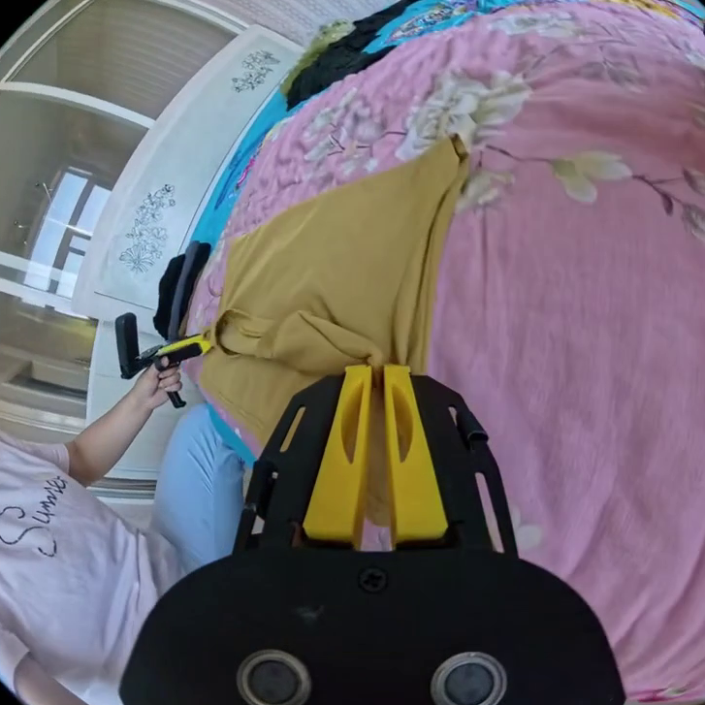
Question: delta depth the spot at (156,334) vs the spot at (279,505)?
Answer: approx. 1.198 meters

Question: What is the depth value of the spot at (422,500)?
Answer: approx. 0.062 meters

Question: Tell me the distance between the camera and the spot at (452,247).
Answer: approx. 0.210 meters

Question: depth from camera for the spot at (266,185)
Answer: approx. 0.607 meters

